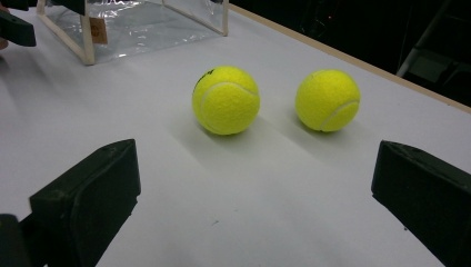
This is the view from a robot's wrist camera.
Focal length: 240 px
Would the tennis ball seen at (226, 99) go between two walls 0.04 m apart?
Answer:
No.
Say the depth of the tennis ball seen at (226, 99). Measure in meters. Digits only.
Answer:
0.206
